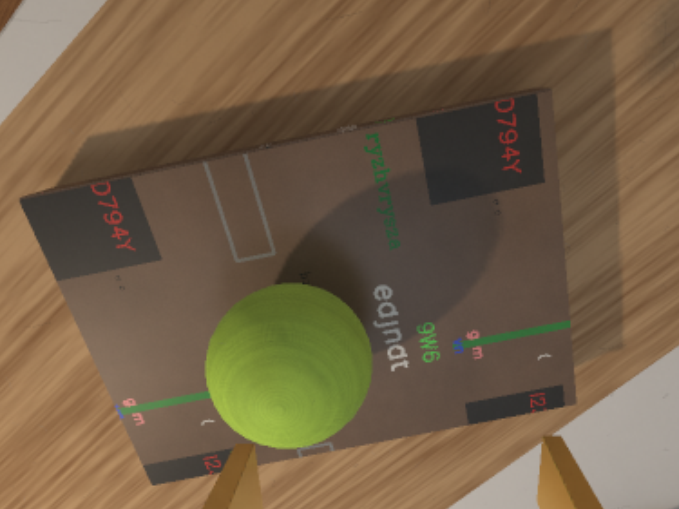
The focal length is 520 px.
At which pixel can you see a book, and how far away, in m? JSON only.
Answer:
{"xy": [346, 225], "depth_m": 0.232}

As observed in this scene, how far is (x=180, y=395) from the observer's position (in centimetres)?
26.2

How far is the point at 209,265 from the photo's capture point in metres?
0.24

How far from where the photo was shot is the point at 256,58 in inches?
9.49

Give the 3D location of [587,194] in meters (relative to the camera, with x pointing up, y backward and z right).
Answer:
(0.029, -0.247, 0.123)

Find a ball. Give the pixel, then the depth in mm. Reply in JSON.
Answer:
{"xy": [288, 366], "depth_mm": 183}

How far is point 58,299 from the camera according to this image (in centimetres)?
28.1

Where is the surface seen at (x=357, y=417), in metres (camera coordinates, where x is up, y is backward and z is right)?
(-0.083, -0.261, 0.010)

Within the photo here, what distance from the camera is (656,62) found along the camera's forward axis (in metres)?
0.23

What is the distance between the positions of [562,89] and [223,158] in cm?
15.4

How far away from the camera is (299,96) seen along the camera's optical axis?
24.4cm

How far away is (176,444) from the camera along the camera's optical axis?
271mm

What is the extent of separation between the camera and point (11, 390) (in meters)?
0.30
